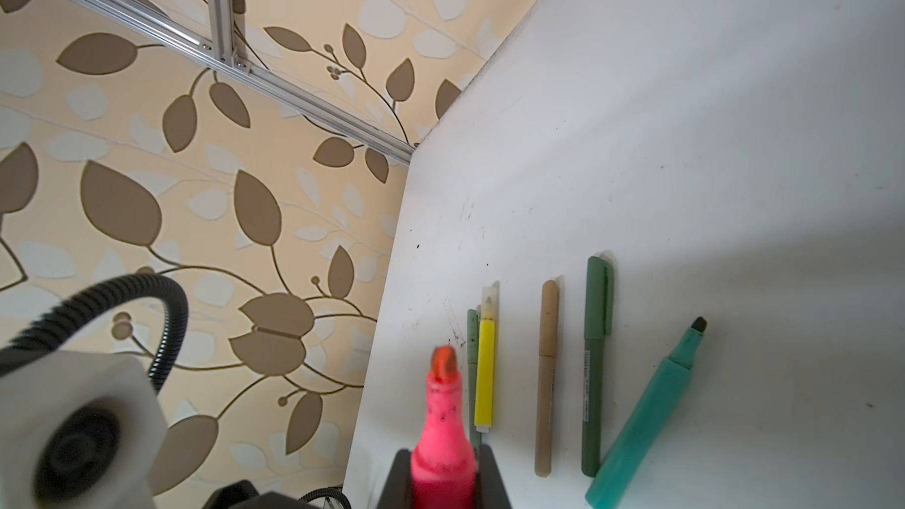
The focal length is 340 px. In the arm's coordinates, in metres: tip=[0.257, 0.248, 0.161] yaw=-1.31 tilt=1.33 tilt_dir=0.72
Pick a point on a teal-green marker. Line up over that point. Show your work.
Teal-green marker: pixel (657, 403)
Going straight down, the gripper lands at: (721, 492)
Offset right in the picture ~ -0.013 m
Offset up in the picture ~ 0.041 m
Picture right, in the arm's axes = (cos(yaw), sin(yaw)) = (cos(-1.31), sin(-1.31)) = (0.258, -0.966)
Picture up, in the arm's axes = (-sin(yaw), cos(yaw)) = (0.966, 0.258)
Move = offset right * picture right + offset up * picture up = -0.013 * (0.258, -0.966) + 0.041 * (0.966, 0.258) = (0.036, 0.023) m
New position = tip + move = (0.257, 0.248) + (0.036, 0.023) = (0.293, 0.271) m
Length of the move = sqrt(0.036**2 + 0.023**2) = 0.043 m
Lined up already (within 0.02 m)? 0.043 >= 0.02, so no
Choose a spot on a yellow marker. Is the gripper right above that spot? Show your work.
Yellow marker: pixel (491, 293)
Going straight down, the gripper lands at: (721, 492)
Offset right in the picture ~ -0.143 m
Offset up in the picture ~ 0.176 m
Picture right, in the arm's axes = (cos(yaw), sin(yaw)) = (cos(-1.31), sin(-1.31)) = (0.258, -0.966)
Picture up, in the arm's axes = (-sin(yaw), cos(yaw)) = (0.966, 0.258)
Move = offset right * picture right + offset up * picture up = -0.143 * (0.258, -0.966) + 0.176 * (0.966, 0.258) = (0.133, 0.184) m
New position = tip + move = (0.257, 0.248) + (0.133, 0.184) = (0.390, 0.432) m
Length of the move = sqrt(0.133**2 + 0.184**2) = 0.227 m
Lined up (within 0.02 m)? 0.227 >= 0.02, so no
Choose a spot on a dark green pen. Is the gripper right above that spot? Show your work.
Dark green pen: pixel (597, 328)
Going straight down, the gripper lands at: (721, 492)
Offset right in the picture ~ -0.035 m
Offset up in the picture ~ 0.092 m
Picture right, in the arm's axes = (cos(yaw), sin(yaw)) = (cos(-1.31), sin(-1.31)) = (0.258, -0.966)
Picture up, in the arm's axes = (-sin(yaw), cos(yaw)) = (0.966, 0.258)
Move = offset right * picture right + offset up * picture up = -0.035 * (0.258, -0.966) + 0.092 * (0.966, 0.258) = (0.080, 0.058) m
New position = tip + move = (0.257, 0.248) + (0.080, 0.058) = (0.337, 0.306) m
Length of the move = sqrt(0.080**2 + 0.058**2) = 0.099 m
Lined up (within 0.02 m)? 0.099 >= 0.02, so no
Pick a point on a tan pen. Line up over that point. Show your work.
Tan pen: pixel (551, 289)
Going straight down, the gripper lands at: (721, 492)
Offset right in the picture ~ -0.064 m
Offset up in the picture ~ 0.136 m
Picture right, in the arm's axes = (cos(yaw), sin(yaw)) = (cos(-1.31), sin(-1.31)) = (0.258, -0.966)
Picture up, in the arm's axes = (-sin(yaw), cos(yaw)) = (0.966, 0.258)
Move = offset right * picture right + offset up * picture up = -0.064 * (0.258, -0.966) + 0.136 * (0.966, 0.258) = (0.115, 0.097) m
New position = tip + move = (0.257, 0.248) + (0.115, 0.097) = (0.372, 0.345) m
Length of the move = sqrt(0.115**2 + 0.097**2) = 0.150 m
Lined up already (within 0.02 m)? 0.150 >= 0.02, so no
